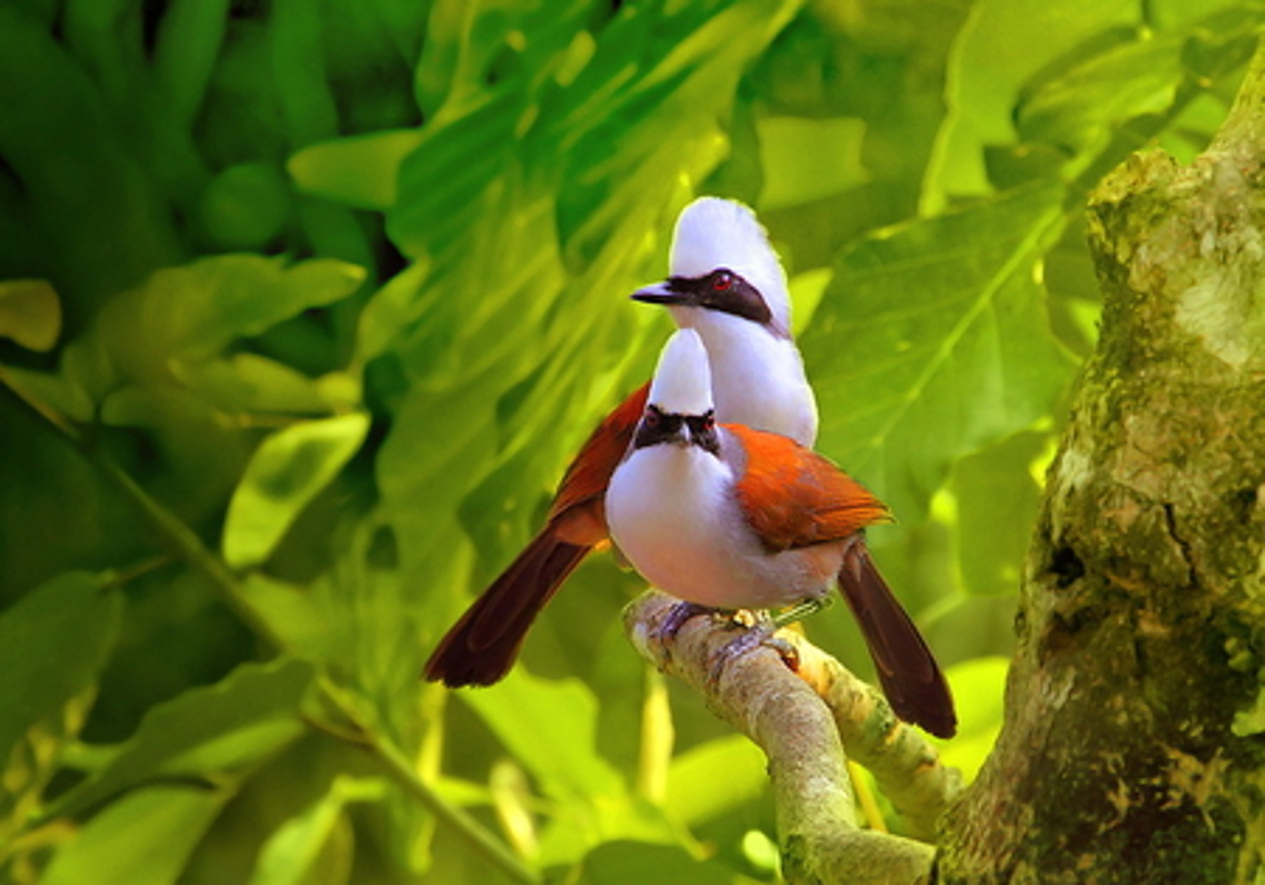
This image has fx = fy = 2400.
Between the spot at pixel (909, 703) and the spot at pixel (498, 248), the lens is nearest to the spot at pixel (909, 703).
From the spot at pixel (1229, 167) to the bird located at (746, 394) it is 33 cm.
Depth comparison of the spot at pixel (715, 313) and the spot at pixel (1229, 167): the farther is the spot at pixel (715, 313).
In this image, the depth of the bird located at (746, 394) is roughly 115 cm.
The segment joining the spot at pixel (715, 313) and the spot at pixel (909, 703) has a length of 21 cm.
